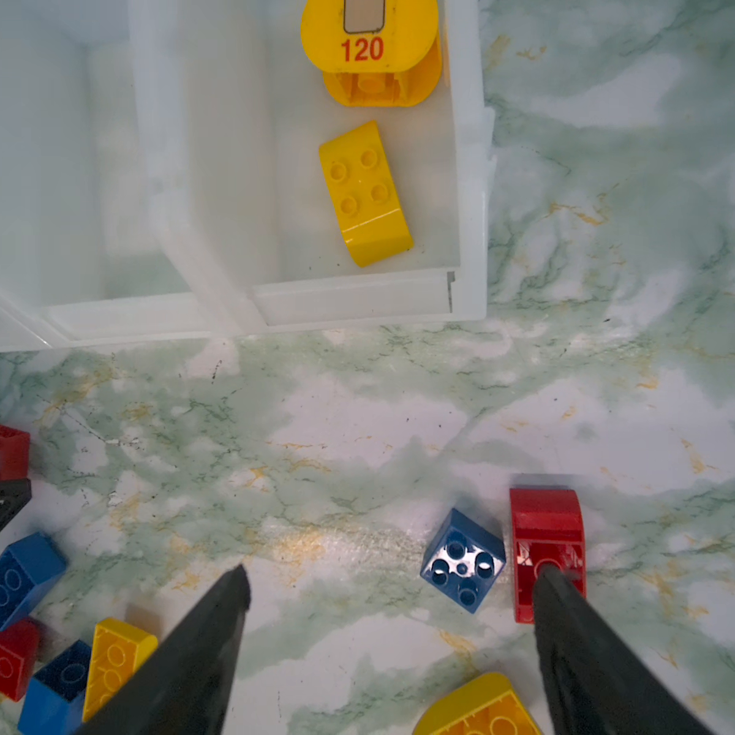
Which side of the yellow brick at (356,172) is the midpoint between the yellow brick at (356,172) and the small blue brick at (467,552), left or right?
=> right
Trimming the image upward from its lower edge, which of the yellow brick at (356,172) or the small blue brick at (467,552) is the first to be trimmed off?
=> the small blue brick
Reading the picture downward from its upper edge, which comes last, the small blue brick at (467,552) or the yellow brick at (356,172)?
=> the small blue brick
From the camera's view, if the gripper moved a little rightward, would the space between it and the small blue brick at (467,552) get smaller or larger?
=> smaller
